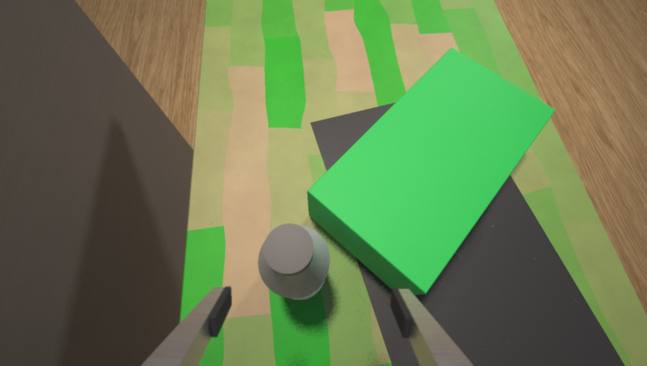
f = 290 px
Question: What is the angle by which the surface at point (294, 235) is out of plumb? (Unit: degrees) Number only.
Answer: 90

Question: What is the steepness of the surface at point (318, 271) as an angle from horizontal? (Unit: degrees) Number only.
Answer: 66

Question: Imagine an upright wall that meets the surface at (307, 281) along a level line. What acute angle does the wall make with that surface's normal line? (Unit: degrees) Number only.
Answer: 66

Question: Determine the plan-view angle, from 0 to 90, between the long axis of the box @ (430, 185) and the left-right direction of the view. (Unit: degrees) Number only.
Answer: 48

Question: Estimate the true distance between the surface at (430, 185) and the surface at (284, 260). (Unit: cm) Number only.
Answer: 17

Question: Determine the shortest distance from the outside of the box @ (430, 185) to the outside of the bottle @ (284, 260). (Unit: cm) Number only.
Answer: 3

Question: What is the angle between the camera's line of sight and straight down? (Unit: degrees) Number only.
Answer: 23

